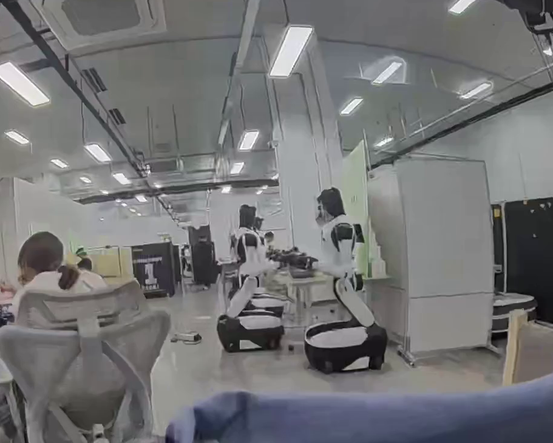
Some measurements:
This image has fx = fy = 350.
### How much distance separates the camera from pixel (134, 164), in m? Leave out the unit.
6.897

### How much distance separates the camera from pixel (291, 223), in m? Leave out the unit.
5.644

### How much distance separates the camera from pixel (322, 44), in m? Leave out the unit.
6.220

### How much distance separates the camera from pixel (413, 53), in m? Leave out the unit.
6.572

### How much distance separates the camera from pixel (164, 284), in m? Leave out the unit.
6.615

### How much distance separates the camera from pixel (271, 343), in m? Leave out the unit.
3.454

